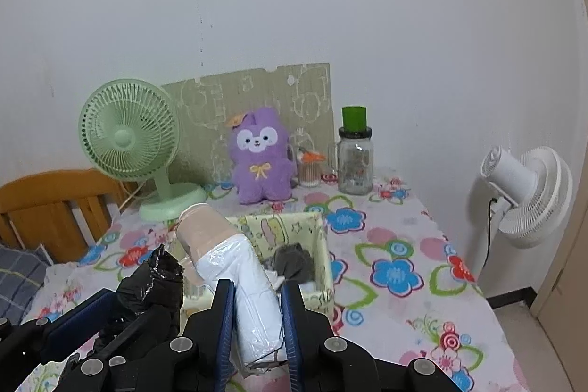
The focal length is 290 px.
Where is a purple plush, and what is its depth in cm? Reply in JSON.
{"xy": [263, 168], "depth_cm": 60.9}
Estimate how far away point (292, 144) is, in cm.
71.1
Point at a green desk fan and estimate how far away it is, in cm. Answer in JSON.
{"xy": [129, 129], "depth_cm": 48.6}
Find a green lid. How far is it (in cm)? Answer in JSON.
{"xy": [354, 114], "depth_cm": 53.2}
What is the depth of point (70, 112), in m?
0.693
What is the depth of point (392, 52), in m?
0.567
